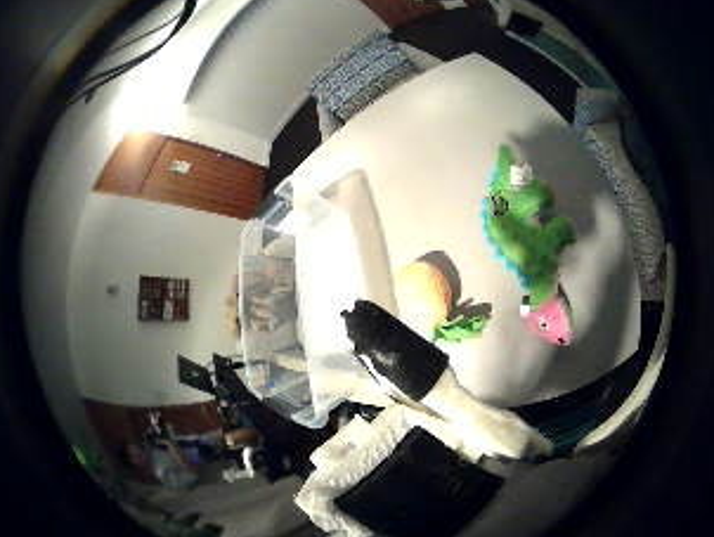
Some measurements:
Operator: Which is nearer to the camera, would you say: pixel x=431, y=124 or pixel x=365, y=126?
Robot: Pixel x=431, y=124.
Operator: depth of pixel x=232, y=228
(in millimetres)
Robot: Roughly 2363 millimeters.
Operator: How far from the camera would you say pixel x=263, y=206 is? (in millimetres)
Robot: Roughly 383 millimeters.
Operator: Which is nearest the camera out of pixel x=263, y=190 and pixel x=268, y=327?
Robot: Pixel x=268, y=327.
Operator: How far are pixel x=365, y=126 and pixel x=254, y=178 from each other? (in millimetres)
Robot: Roughly 3255 millimeters.
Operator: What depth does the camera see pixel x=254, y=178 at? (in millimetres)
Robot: Roughly 2771 millimeters.
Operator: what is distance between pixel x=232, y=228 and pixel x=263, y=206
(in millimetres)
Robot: Roughly 2653 millimeters.
